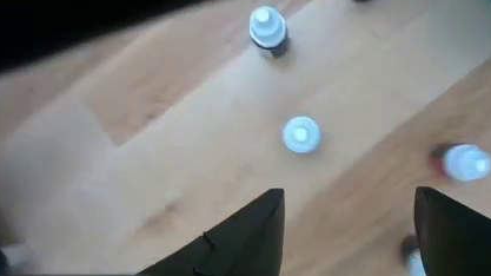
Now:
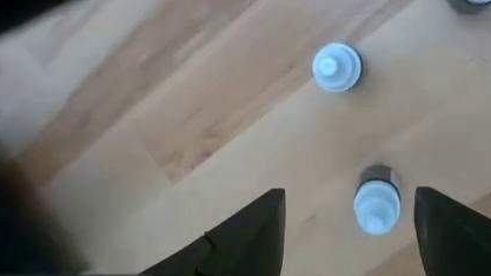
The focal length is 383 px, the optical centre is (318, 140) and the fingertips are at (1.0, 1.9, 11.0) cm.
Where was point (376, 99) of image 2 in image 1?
[297, 67]
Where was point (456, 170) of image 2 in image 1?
[360, 119]
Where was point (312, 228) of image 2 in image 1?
[246, 176]
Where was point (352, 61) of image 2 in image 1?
[279, 21]
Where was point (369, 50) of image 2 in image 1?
[291, 27]
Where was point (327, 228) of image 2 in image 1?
[259, 176]
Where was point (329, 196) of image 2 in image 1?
[260, 148]
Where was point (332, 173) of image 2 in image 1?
[263, 128]
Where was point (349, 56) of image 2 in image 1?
[276, 16]
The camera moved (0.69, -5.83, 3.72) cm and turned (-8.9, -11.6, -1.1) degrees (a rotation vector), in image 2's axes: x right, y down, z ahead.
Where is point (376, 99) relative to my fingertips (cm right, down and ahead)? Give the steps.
In image 1: (297, 67)
Lens distortion: small
Corrected for the turn = (297, 67) rotated by (8.9, 11.6, 1.1) degrees = (378, 2)
Shift in y = 2 - 99 = -97 px
Pixels from centre = 2 - 140 = -138 px
Depth = (focal length · move down - pixels from centre · move ahead) / shift = (383 · (-5.83) - (-138) · 3.72) / (-97) = (-2232.89 - (-513.36)) / (-97) = -1719.53 / (-97) = 17.7 cm
Right of the camera = (x - centre x) · depth / focal length = (376 - 318) · 17.7 / 383 = 2.7 cm
Down from the camera = (y - centre y) · depth / focal length = (99 - 140) · 17.7 / 383 = -1.9 cm
Offset = (right, down, depth) - fingertips = (2.7, -1.9, 17.7) - (1.0, 1.9, 11.0) = (1.7, -3.8, 6.7) cm
Is that point where the fingertips would close? no
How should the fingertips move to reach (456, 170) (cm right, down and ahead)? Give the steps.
In image 1: (360, 119)
Lens distortion: small
Corrected for the turn = (360, 119) rotated by (8.9, 11.6, 1.1) degrees = (444, 57)
Shift in y = 57 - 170 = -113 px
Pixels from centre = 57 - 140 = -83 px
Depth = (focal length · move down - pixels from centre · move ahead) / shift = (383 · (-5.83) - (-83) · 3.72) / (-113) = (-2232.89 - (-308.76)) / (-113) = -1924.13 / (-113) = 17.0 cm
Right of the camera = (x - centre x) · depth / focal length = (456 - 318) · 17.0 / 383 = 6.1 cm
Down from the camera = (y - centre y) · depth / focal length = (170 - 140) · 17.0 / 383 = 1.3 cm
Offset = (right, down, depth) - fingertips = (6.1, 1.3, 17.0) - (1.0, 1.9, 11.0) = (5.1, -0.6, 6.0) cm
Is that point where the fingertips would close? no
